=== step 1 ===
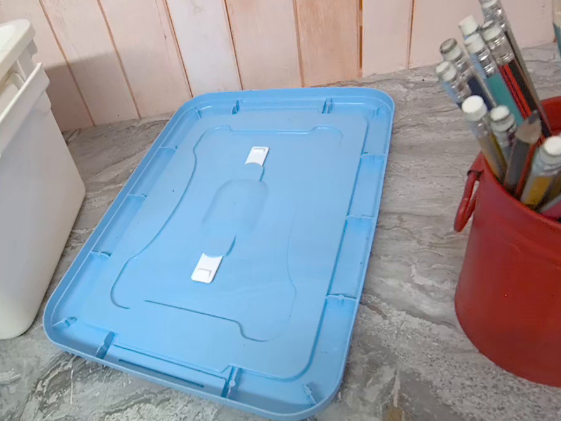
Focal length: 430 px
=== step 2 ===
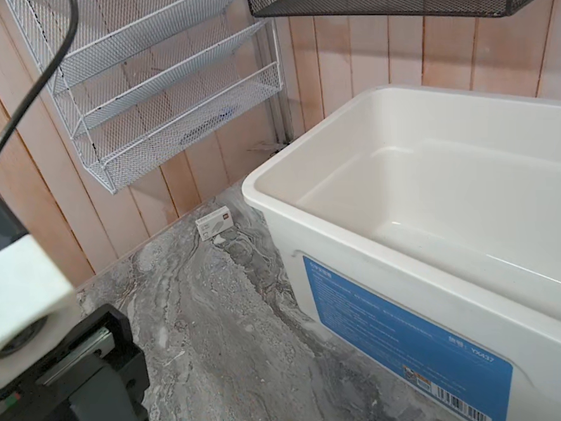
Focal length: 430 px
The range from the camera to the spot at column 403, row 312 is 349 mm.
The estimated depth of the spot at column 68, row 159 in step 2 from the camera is 626 mm.
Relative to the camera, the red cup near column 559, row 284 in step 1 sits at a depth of 217 mm.
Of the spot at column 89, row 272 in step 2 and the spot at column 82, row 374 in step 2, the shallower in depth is the spot at column 82, row 374 in step 2.
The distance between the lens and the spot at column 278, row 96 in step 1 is 495 mm.
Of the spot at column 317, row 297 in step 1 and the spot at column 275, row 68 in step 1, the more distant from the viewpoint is the spot at column 275, row 68 in step 1.
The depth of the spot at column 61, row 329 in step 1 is 321 mm.
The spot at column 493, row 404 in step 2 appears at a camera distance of 337 mm.
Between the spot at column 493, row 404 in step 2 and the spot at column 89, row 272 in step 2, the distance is 617 mm.
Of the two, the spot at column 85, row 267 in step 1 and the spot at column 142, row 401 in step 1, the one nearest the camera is the spot at column 142, row 401 in step 1.
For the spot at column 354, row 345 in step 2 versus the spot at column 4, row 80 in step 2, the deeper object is the spot at column 4, row 80 in step 2.
